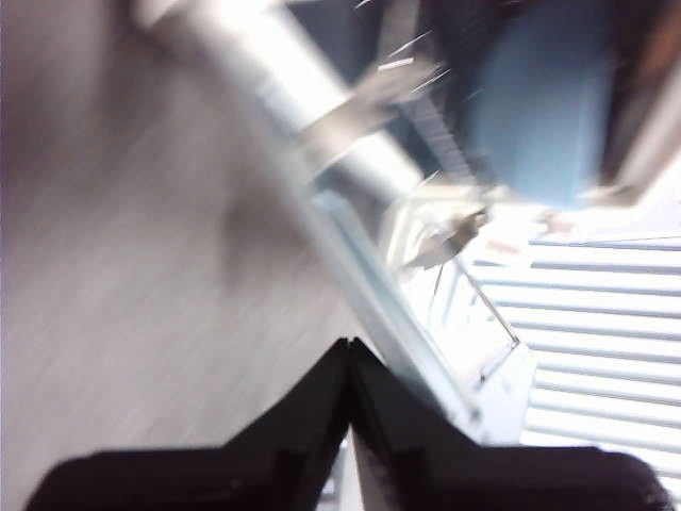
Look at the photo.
Is the camera closer to the surface at 156,117 than to the surface at 345,301? Reply YES or NO.
YES
Is the camera closer to the surface at 92,322 than to the surface at 156,300? Reply YES or NO.
YES
Is the camera closer to the surface at 344,308 than to the surface at 356,249? Reply YES or NO.
NO
Say the depth of the surface at 142,335.
202 millimeters
How long would a straight line from the surface at 156,117 to the surface at 356,249 be?
111 millimeters
How far from the surface at 156,300 is the surface at 92,322?
31 millimeters
